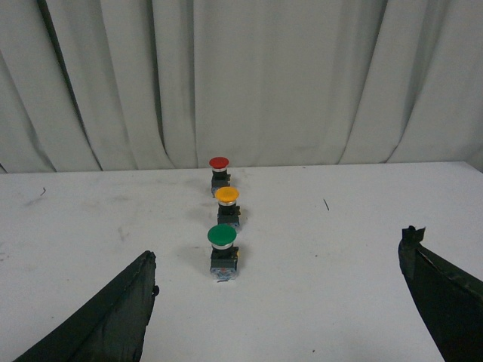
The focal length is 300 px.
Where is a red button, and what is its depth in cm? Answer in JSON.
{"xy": [219, 162], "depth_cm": 57.8}
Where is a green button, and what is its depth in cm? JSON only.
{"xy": [222, 234], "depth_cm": 40.2}
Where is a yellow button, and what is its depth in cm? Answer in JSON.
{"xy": [227, 194], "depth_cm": 48.6}
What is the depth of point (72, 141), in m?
0.66
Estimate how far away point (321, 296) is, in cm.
40.1
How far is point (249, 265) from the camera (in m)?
0.45
